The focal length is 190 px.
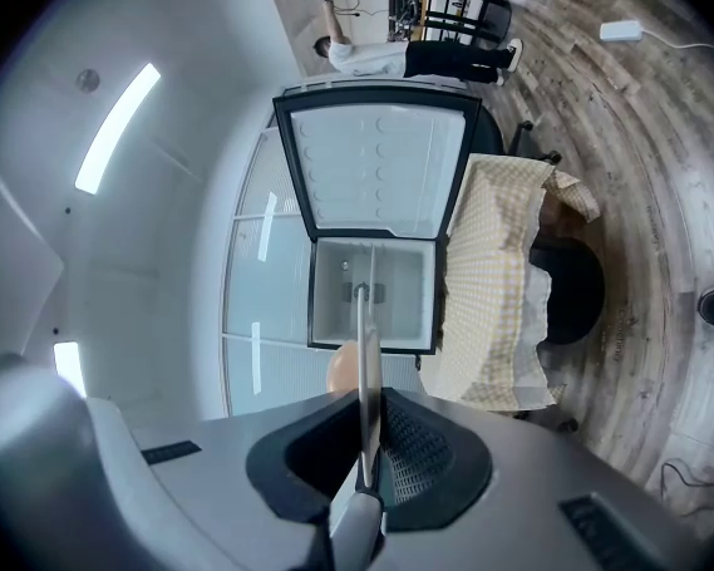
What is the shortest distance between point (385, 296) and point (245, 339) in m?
1.35

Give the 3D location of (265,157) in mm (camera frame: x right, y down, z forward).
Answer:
(-964, -1330, 1701)

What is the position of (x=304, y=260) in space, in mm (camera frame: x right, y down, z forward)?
(-425, -203, 1512)

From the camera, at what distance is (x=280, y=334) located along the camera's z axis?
1.47 metres

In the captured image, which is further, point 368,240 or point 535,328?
point 368,240

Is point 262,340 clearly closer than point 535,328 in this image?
No

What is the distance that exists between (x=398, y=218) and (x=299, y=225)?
1207 mm

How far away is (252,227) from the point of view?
161.6cm

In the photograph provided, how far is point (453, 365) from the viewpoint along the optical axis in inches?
19.23

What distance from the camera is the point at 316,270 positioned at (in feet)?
2.21

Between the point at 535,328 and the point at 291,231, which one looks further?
the point at 291,231

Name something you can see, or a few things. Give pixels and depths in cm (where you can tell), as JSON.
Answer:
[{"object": "egg", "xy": [341, 370], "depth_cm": 14.0}, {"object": "open fridge", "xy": [375, 290], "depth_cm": 84.9}, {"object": "plate", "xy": [367, 353]}]

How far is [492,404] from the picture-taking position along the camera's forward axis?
0.40m

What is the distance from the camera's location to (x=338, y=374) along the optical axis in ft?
0.46

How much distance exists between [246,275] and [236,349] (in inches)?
26.08

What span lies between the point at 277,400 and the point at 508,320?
1.74m

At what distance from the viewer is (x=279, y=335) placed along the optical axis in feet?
4.83

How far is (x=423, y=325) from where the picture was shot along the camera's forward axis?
68.1 cm
